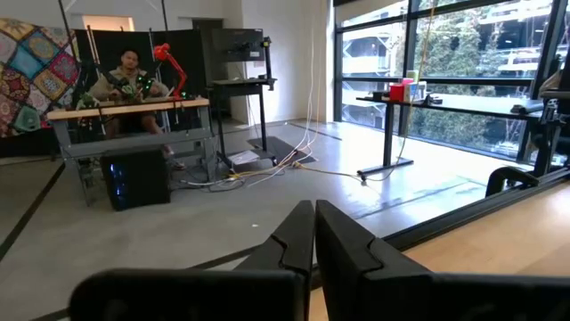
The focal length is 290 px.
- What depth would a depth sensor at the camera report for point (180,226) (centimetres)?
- 224cm
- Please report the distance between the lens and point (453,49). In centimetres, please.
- 374cm
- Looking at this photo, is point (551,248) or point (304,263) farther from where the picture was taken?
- Point (551,248)
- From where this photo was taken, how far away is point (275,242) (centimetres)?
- 7cm
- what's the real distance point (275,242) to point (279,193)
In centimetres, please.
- 273cm
